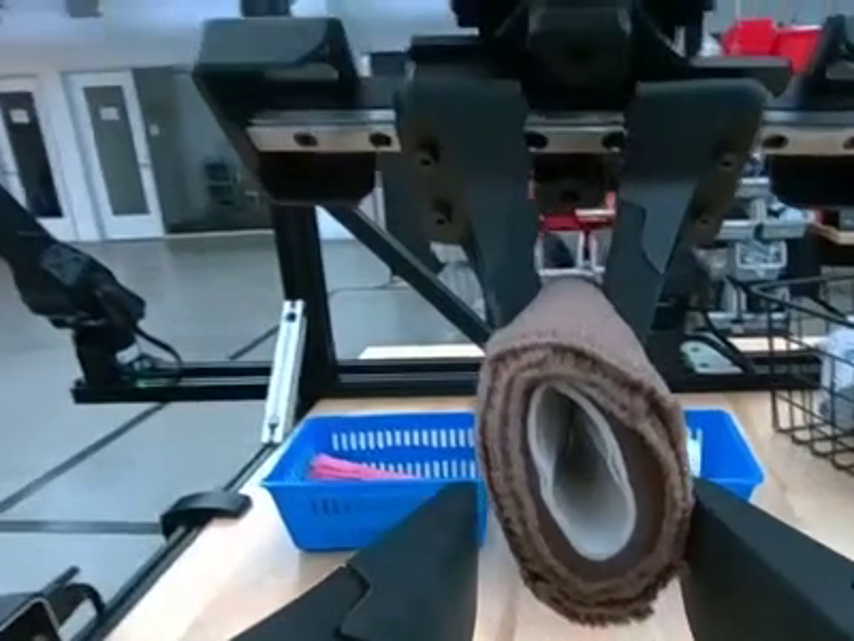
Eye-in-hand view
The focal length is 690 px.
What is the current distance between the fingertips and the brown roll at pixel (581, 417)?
0.022 meters.
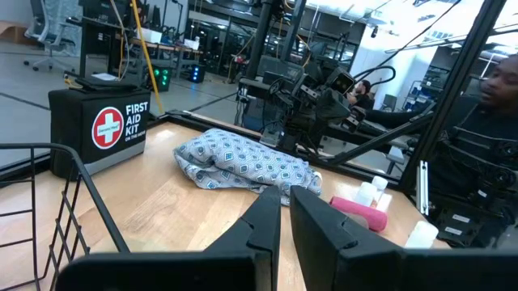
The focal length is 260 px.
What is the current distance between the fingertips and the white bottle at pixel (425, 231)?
0.433 meters.
